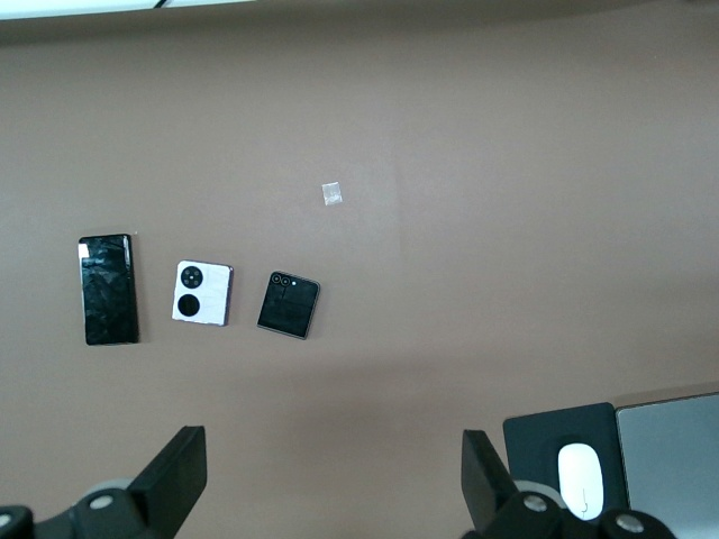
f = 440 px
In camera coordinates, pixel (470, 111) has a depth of 61.1 cm.
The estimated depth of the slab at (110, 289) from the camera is 61.7 cm.
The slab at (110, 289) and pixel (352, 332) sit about 35.0 cm from each other.
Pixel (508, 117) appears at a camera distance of 61.1 cm.
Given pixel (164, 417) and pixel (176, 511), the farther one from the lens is pixel (164, 417).
